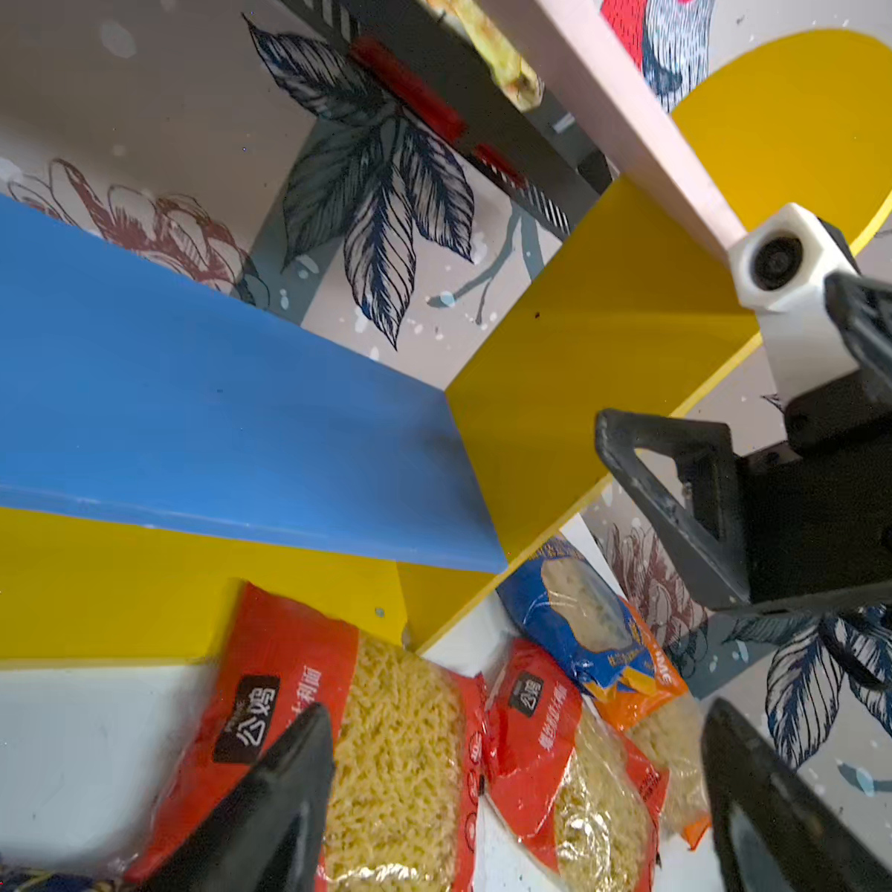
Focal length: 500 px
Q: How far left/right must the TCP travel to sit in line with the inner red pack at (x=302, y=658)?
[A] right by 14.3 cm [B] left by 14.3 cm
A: [B] left by 14.3 cm
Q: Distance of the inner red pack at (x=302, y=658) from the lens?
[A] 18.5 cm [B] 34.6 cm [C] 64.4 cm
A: [B] 34.6 cm
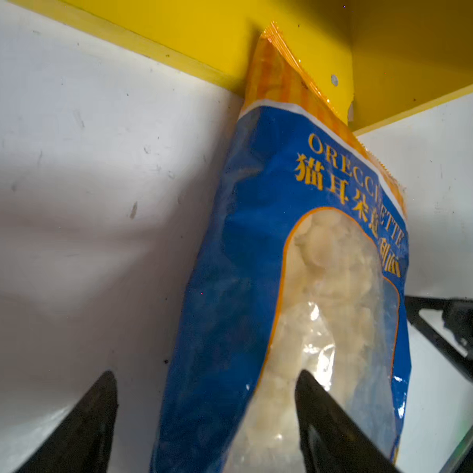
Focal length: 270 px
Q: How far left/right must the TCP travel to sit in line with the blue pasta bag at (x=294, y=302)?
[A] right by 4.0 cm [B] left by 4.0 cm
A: [A] right by 4.0 cm
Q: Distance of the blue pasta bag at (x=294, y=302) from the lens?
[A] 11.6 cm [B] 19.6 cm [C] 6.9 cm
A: [A] 11.6 cm
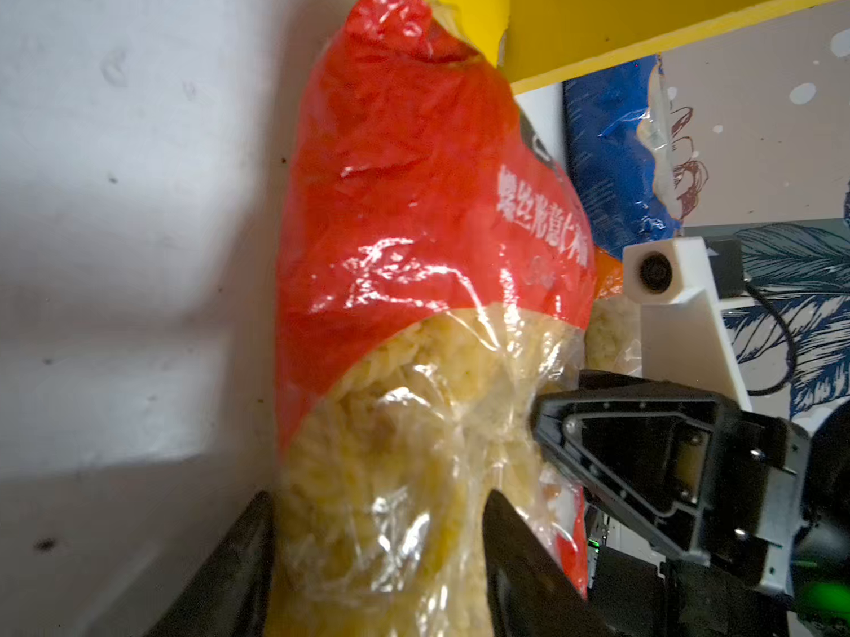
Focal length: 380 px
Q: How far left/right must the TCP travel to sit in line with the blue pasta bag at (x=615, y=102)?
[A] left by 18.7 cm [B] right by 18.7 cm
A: [B] right by 18.7 cm
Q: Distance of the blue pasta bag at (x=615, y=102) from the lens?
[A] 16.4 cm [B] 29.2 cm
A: [B] 29.2 cm
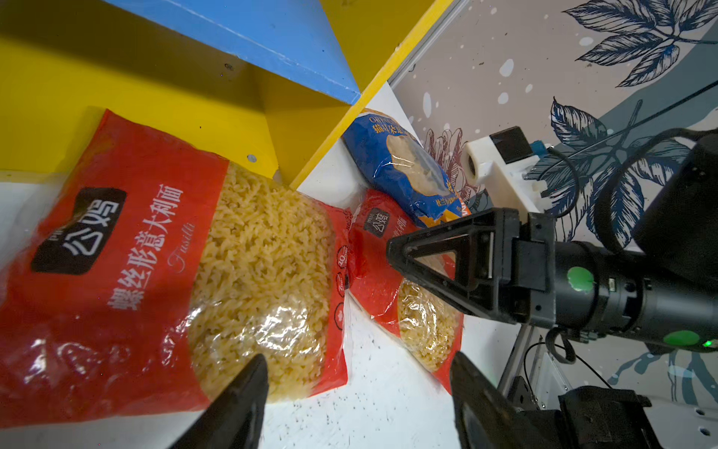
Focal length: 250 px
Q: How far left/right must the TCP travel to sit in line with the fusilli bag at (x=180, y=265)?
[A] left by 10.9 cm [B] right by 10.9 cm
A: [A] left by 10.9 cm
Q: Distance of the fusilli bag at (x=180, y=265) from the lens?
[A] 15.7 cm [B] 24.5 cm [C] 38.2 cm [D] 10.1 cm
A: [A] 15.7 cm
